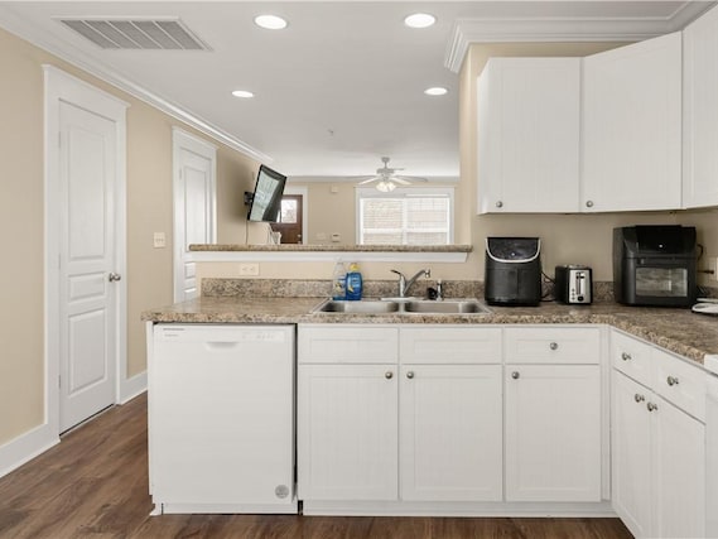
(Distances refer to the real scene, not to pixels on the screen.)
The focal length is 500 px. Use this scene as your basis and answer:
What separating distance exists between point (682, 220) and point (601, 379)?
1.12 metres

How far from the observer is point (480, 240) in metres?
2.73

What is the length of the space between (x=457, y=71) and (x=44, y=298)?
9.12 feet

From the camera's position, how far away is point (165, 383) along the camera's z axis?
2.14m

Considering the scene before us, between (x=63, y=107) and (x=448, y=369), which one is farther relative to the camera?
(x=63, y=107)

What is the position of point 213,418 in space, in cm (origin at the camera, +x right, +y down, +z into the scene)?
(-61, 63, 213)

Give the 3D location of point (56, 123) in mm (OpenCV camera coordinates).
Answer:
(-1766, -855, 2973)

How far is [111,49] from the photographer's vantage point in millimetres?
3065

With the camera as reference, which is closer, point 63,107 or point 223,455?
point 223,455

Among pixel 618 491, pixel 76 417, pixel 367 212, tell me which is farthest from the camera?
pixel 367 212

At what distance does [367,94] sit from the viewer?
3.85m

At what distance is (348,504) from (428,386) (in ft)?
2.04

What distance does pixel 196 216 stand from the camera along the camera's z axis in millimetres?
4987

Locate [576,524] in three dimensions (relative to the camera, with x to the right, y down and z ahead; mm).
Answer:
(916, 1075, 2081)

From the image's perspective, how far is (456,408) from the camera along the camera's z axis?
82.4 inches

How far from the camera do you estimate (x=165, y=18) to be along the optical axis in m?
2.58

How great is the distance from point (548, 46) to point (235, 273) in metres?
2.09

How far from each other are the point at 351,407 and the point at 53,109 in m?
2.45

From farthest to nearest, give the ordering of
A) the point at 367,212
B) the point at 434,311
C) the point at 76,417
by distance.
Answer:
the point at 367,212, the point at 76,417, the point at 434,311

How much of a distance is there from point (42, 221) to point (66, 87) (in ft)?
2.77

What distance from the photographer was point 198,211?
504cm

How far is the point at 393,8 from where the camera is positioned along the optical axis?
245 centimetres

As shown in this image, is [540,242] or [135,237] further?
[135,237]
